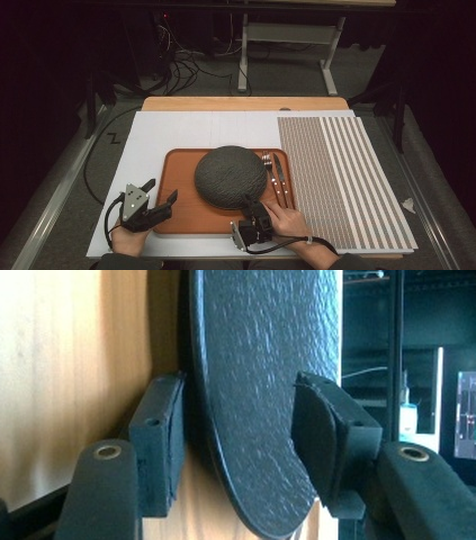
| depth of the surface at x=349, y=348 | 170 centimeters |
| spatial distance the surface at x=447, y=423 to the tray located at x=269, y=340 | 160 centimeters |
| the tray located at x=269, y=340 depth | 17 centimeters |
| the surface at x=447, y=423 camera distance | 150 centimeters |
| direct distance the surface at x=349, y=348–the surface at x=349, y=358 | 5 centimeters |
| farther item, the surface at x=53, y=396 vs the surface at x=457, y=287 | The surface at x=457, y=287 |
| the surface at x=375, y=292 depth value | 176 centimeters |
